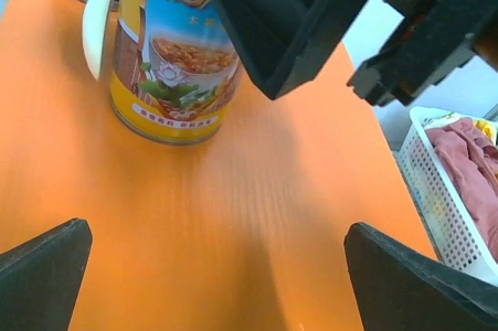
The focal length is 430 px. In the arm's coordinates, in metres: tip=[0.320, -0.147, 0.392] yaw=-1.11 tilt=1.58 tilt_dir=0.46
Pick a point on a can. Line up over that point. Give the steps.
Can: pixel (178, 68)
Where the gripper would land: (213, 230)
Error right in the picture ≈ -0.021 m
Error up in the picture ≈ 0.066 m
Picture right, in the arm's axes = (cos(yaw), sin(yaw)) = (cos(-1.11), sin(-1.11)) = (0.445, -0.896)
Picture up, in the arm's axes = (-sin(yaw), cos(yaw)) = (0.896, 0.445)
Move = error right × picture right + error up × picture up = -0.021 × (0.445, -0.896) + 0.066 × (0.896, 0.445) = (0.050, 0.048) m
Goal = tip + move = (0.320, -0.147) + (0.050, 0.048) = (0.370, -0.099) m
Distance to move = √(0.050² + 0.048²) = 0.069 m
Lined up already (within 0.02 m)? 0.069 ≥ 0.02, so no
